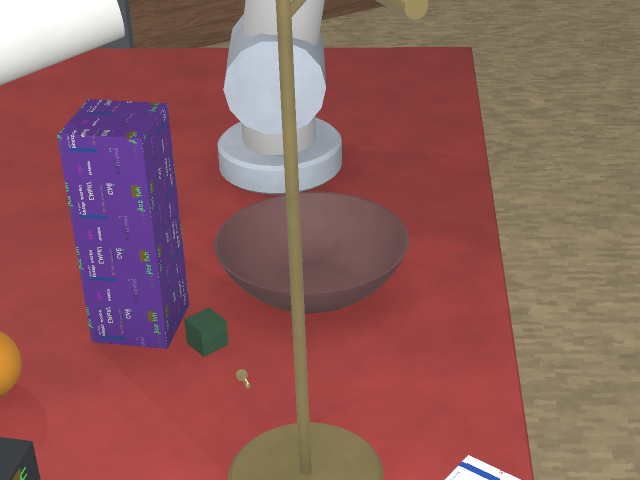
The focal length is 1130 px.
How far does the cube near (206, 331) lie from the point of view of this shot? 967mm, roughly.
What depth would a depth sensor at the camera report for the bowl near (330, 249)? Depth: 1104mm.
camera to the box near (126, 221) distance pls Looks like 924mm.
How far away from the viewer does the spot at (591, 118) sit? The spot at (591, 118) sits about 2870mm away.
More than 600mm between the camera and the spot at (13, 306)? Yes.
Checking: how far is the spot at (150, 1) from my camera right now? About 3217mm from the camera.
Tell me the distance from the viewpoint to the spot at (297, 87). Around 1164mm.
